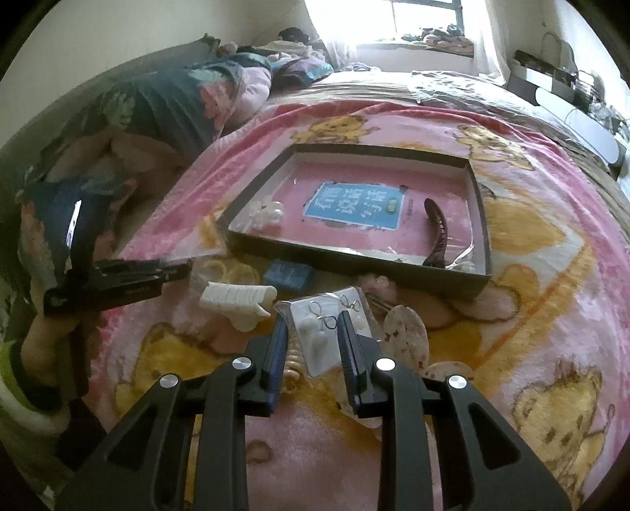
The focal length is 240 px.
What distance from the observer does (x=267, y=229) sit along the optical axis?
0.30 meters

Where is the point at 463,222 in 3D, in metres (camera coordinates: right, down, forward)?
(0.186, -0.044, 0.255)

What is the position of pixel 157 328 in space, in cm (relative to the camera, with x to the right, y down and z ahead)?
(-18.1, 8.2, 23.1)

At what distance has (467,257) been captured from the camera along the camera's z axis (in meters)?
0.22

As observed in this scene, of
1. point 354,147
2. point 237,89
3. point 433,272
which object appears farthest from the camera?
point 237,89

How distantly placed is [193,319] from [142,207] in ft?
1.43

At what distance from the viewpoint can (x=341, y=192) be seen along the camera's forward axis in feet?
1.08

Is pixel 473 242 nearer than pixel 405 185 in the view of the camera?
Yes

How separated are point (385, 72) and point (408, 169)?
4.486 ft

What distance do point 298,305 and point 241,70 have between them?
0.73m

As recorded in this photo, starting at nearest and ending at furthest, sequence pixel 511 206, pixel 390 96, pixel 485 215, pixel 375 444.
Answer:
pixel 375 444 < pixel 485 215 < pixel 511 206 < pixel 390 96

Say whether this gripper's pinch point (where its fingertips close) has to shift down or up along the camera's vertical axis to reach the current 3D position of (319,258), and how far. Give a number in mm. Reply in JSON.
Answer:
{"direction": "up", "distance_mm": 37}

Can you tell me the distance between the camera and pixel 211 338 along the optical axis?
0.705 ft

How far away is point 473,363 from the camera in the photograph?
0.16 metres

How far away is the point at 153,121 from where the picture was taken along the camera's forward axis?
0.37 meters

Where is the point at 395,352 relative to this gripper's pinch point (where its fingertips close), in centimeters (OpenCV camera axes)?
(5.3, 2.5, 1.2)

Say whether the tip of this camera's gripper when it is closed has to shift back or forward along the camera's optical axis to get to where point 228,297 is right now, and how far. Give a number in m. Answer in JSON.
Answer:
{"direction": "forward", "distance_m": 0.076}

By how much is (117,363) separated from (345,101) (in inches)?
30.26

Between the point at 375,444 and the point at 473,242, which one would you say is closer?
the point at 375,444

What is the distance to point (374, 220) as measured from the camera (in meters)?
0.28

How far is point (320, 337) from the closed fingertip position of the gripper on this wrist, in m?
0.009

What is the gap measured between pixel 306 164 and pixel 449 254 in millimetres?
288

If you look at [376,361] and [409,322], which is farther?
[409,322]

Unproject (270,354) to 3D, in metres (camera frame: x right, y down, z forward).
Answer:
(-0.015, 0.035, 0.083)

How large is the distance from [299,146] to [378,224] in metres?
0.22

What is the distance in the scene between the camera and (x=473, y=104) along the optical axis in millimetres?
537

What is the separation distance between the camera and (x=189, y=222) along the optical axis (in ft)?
1.22
